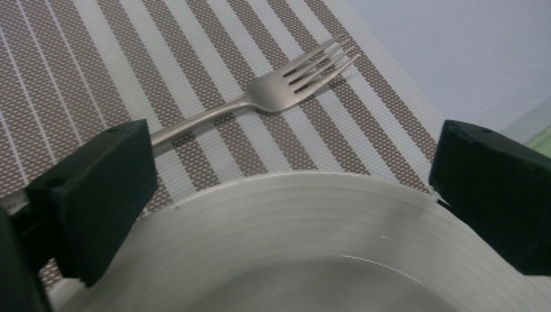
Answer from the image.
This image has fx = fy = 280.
What's the depth of the point at x=175, y=217 in this frame? Answer: Roughly 9.2 cm
What's the camera's distance to the white plate near x=293, y=229? Answer: Roughly 10.1 cm
More than 10 cm between the camera and the point at x=116, y=73? Write 1 for yes and 0 for no. Answer: 1
What's the extra depth of the striped placemat near x=97, y=72 beyond the point at x=157, y=223? Answer: Roughly 5.7 cm
dist the white plate near x=293, y=229 to the striped placemat near x=97, y=72? Answer: Roughly 13.0 cm
At what distance from the camera does the steel fork near x=280, y=89 appear? Answer: Roughly 15.6 cm
